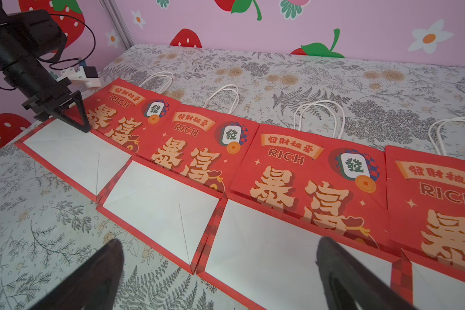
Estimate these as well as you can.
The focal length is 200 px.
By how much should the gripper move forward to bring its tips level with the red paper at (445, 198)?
Approx. 14 cm

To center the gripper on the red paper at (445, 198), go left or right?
Right

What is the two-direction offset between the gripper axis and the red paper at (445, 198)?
30 cm to the right / 10 cm down

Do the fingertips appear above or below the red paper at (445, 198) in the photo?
Below

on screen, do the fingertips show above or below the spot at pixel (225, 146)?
Below

